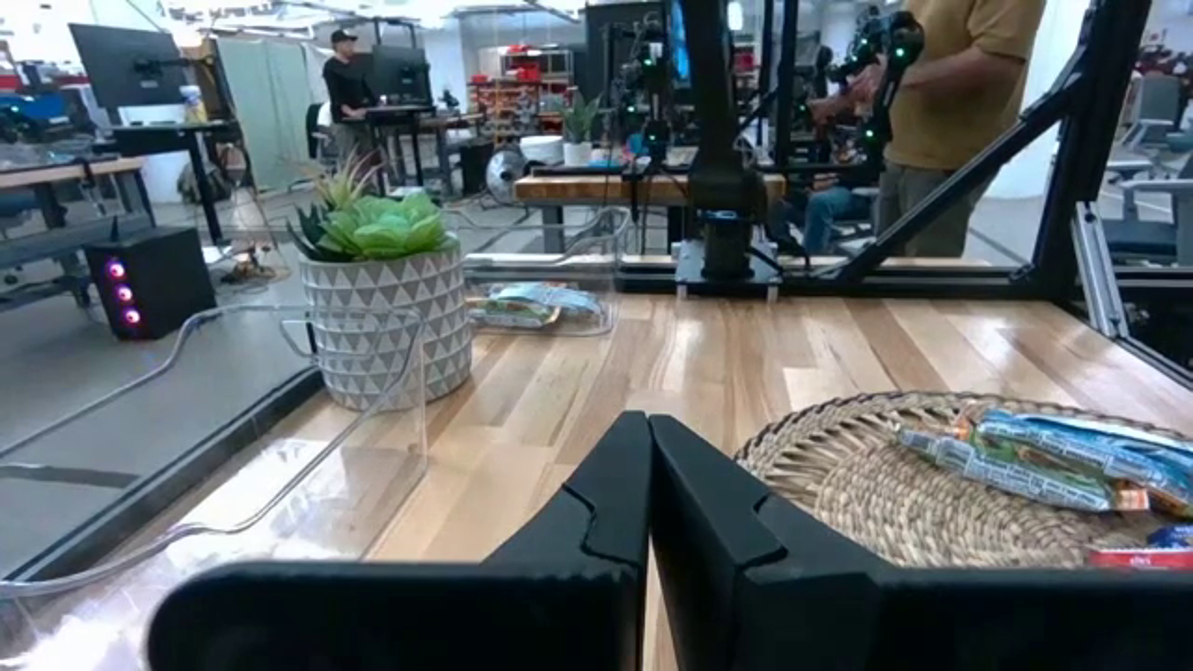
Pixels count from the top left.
Suppose a depth sensor's output is colored so far things are bright and near things are dark. Which of the potted plant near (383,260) or the monitor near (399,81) shows up darker?
Answer: The potted plant
If you crop this photo from the bottom edge upward, is the potted plant the last of the two to be cut away, compared with the monitor?
Answer: No
Does moving the monitor to the image centre require decreasing its x-coordinate?
Answer: No
A scanner reads this picture one horizontal line at a time, beginning with the bottom line. Which of the monitor or the potted plant does it reach first?
Answer: The potted plant
